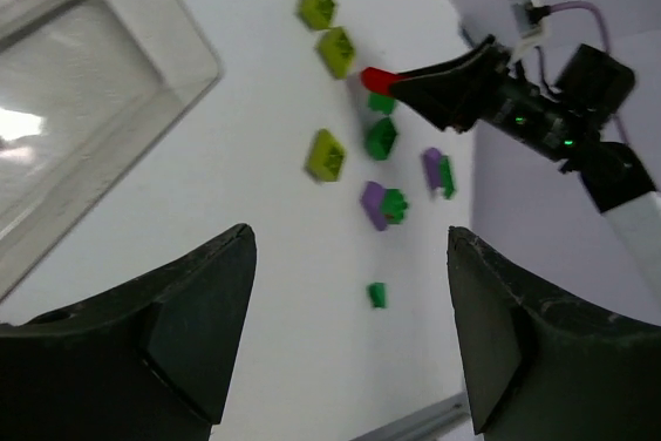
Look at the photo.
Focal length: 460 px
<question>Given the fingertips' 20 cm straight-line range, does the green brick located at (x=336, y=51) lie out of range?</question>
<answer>yes</answer>
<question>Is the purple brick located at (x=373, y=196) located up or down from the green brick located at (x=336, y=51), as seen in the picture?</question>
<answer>down</answer>
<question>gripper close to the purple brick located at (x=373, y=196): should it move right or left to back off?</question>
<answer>left</answer>
